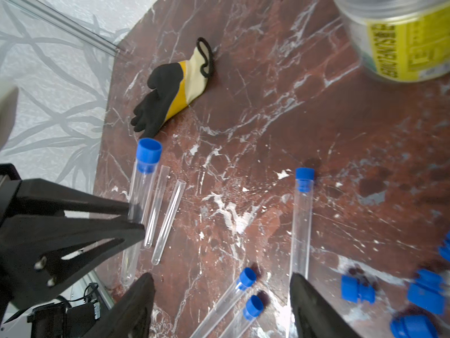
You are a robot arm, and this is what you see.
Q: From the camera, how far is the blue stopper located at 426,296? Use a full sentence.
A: The camera's distance to the blue stopper located at 426,296 comes out to 115 millimetres.
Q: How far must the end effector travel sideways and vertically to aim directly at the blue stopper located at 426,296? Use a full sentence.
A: The sideways and vertical offset from the gripper's axis to the blue stopper located at 426,296 is 123 millimetres right and 26 millimetres down.
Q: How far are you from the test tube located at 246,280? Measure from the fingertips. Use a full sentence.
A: The gap between the jaw tips and the test tube located at 246,280 is about 123 millimetres.
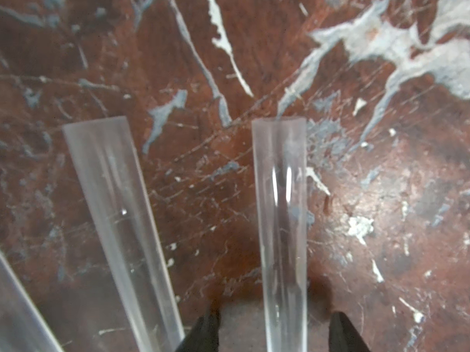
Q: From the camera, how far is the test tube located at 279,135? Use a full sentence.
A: The camera's distance to the test tube located at 279,135 comes out to 81 millimetres.
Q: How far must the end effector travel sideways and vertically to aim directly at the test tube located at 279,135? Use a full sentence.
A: The sideways and vertical offset from the gripper's axis to the test tube located at 279,135 is 2 millimetres right and 63 millimetres up.
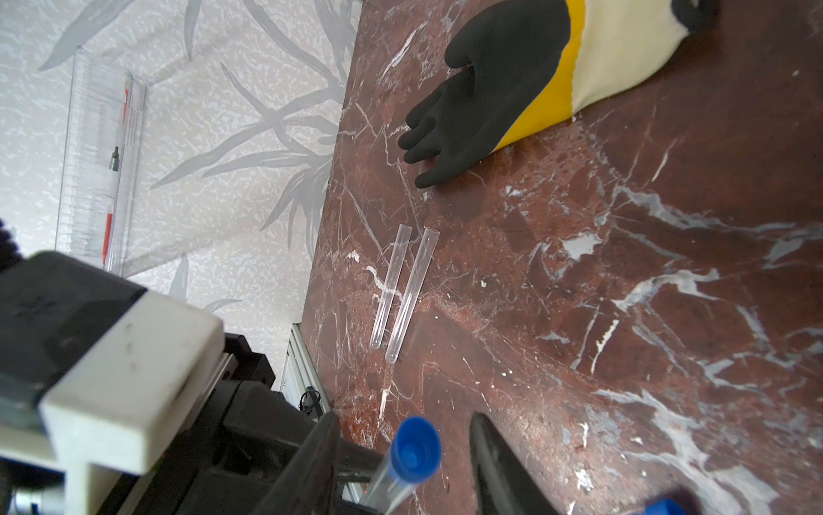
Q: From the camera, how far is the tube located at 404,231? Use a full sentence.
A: The camera's distance to the tube located at 404,231 comes out to 341 millimetres.
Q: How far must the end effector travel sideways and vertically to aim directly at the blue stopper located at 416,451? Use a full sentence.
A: The sideways and vertical offset from the gripper's axis to the blue stopper located at 416,451 is 4 millimetres right and 3 millimetres down.
